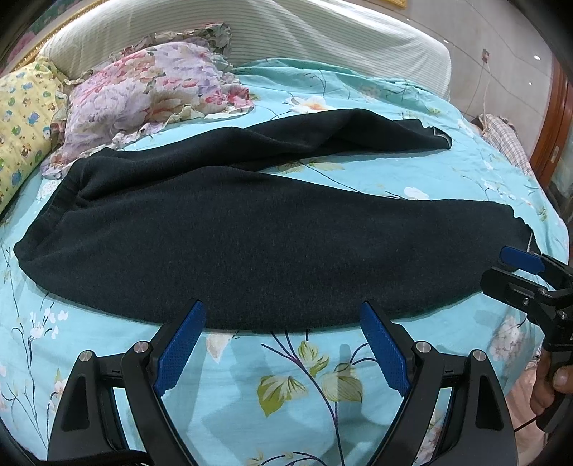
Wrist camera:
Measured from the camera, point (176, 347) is 8 centimeters away.
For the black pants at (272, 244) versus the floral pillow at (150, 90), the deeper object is the floral pillow.
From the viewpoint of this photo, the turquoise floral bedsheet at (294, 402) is 11 centimeters away.
